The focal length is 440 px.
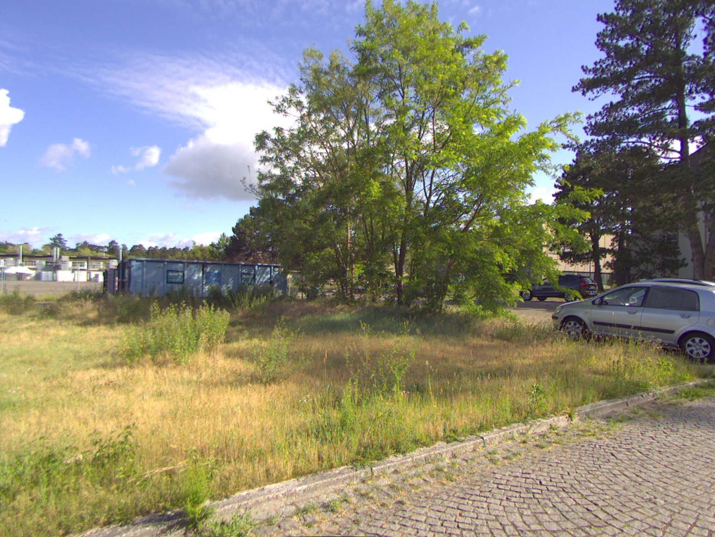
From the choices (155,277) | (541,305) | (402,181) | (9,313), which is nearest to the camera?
(9,313)

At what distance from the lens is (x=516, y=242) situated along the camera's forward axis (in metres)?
12.3

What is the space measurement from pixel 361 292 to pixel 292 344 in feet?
21.4

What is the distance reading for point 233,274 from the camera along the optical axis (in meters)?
18.1

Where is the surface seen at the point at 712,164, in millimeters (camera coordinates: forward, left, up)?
(22899, -17716, 4997)

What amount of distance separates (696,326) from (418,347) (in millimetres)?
5753

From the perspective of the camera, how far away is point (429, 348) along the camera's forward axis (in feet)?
28.3

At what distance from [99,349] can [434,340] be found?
6529mm

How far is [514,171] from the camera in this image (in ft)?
34.8

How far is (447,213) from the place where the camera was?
11.2 metres

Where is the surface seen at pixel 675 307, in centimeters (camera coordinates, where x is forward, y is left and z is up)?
(941, -654, -77)

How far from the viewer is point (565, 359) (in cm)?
736

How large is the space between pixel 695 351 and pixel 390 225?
8.24 metres

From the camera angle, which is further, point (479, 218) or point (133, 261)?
point (133, 261)

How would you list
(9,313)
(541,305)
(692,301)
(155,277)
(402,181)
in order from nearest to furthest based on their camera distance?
(692,301)
(9,313)
(402,181)
(155,277)
(541,305)

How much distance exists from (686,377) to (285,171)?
40.5ft

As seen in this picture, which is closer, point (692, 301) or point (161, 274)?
point (692, 301)

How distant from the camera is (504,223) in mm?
12493

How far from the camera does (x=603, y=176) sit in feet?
80.5

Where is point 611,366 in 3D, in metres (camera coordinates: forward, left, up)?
(7.30, -4.09, -1.53)

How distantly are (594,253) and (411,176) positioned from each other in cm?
4231

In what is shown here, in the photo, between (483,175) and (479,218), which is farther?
(479,218)

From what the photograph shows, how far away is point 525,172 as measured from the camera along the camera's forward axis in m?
11.4
